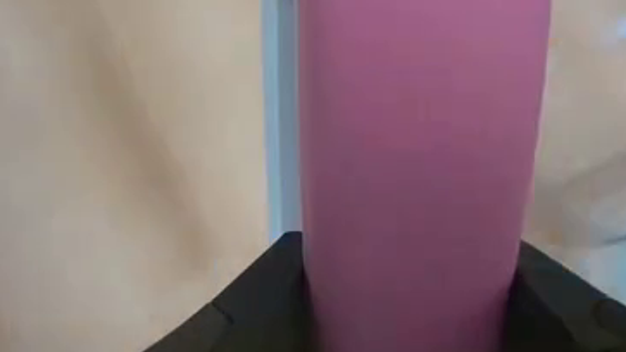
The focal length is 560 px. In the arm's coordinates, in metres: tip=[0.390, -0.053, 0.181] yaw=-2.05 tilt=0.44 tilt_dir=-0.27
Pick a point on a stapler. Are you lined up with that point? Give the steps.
Stapler: pixel (419, 104)
Spot straight below the gripper: (391, 254)
Error right in the picture ~ 0.004 m
Error up in the picture ~ 0.025 m
Picture right, in the arm's axes = (cos(yaw), sin(yaw)) = (cos(-2.05), sin(-2.05)) = (-0.461, -0.887)
Picture up, in the arm's axes = (-sin(yaw), cos(yaw)) = (0.887, -0.461)
Move = error right * picture right + error up * picture up = 0.004 * (-0.461, -0.887) + 0.025 * (0.887, -0.461) = (0.020, -0.015) m
Target = tip + move = (0.390, -0.053) + (0.020, -0.015) = (0.410, -0.068) m
Length of the move = sqrt(0.020**2 + (-0.015)**2) = 0.025 m
Lined up (within 0.02 m)? 0.025 >= 0.02, so no
